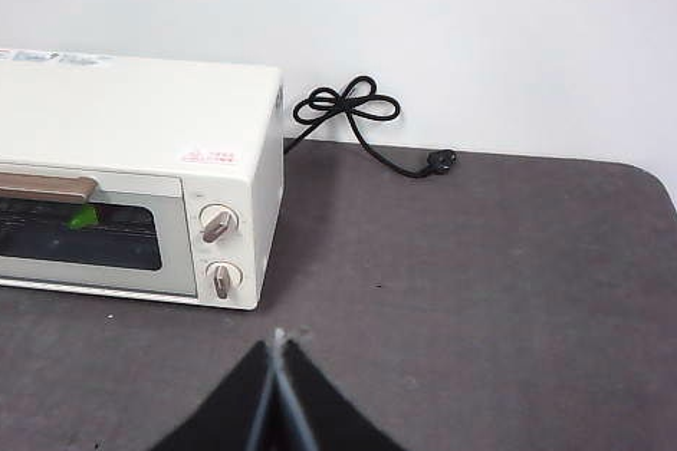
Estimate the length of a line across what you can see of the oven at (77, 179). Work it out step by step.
Real size ≈ 26.4 cm
Endpoints: (66, 291), (90, 54)
Apparent size = sqrt((90 - 66)^2 + (291 - 54)^2) = 238 px
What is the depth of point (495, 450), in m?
0.601
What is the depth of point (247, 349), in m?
0.681
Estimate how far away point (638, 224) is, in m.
0.835
